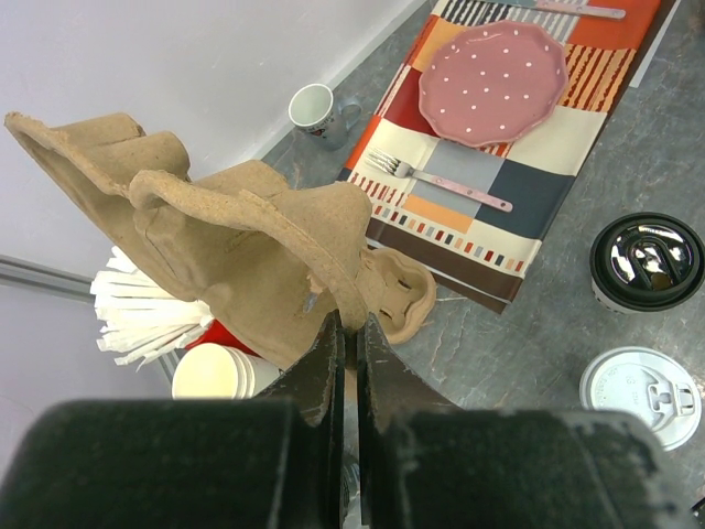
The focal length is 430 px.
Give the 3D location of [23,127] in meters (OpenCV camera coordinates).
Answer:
(-0.138, -0.057, 0.176)

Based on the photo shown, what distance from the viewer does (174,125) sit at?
2.057 feet

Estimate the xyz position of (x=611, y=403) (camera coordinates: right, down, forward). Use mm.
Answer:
(220, 120, 371)

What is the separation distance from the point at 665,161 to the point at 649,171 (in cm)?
2.1

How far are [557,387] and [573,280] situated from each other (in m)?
0.124

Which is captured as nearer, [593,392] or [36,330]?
[593,392]

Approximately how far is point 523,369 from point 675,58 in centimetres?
42.6

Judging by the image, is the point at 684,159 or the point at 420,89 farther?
the point at 420,89

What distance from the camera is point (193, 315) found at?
1.652ft

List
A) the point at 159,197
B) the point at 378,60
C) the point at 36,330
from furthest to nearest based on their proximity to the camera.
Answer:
the point at 378,60 > the point at 36,330 > the point at 159,197

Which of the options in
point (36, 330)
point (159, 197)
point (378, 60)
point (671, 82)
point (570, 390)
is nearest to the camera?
point (159, 197)

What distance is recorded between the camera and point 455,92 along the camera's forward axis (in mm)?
612

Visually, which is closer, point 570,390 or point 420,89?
point 570,390

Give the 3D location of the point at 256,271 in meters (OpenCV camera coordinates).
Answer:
(-0.043, 0.002, 0.182)

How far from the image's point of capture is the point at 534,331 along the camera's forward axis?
504 mm

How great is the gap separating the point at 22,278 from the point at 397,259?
0.548m

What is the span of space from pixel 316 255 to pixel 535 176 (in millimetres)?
506

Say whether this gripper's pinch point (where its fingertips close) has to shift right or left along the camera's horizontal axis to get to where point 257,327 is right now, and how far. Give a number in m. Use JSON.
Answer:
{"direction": "left", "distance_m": 0.041}

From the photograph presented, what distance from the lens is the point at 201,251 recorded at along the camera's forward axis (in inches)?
6.44

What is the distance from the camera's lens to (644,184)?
0.502 metres

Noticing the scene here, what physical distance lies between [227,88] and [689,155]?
60.9 cm

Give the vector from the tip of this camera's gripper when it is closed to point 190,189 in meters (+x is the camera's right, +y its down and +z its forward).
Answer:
(-0.048, -0.041, -0.023)

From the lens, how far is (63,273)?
26.98 inches

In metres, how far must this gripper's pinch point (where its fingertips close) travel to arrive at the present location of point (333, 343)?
0.039

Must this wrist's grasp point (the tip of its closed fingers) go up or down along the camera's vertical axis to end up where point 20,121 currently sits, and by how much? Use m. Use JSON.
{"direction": "up", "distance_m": 0.078}

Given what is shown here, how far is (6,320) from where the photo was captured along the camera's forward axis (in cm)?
56.8

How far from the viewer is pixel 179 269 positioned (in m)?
0.170
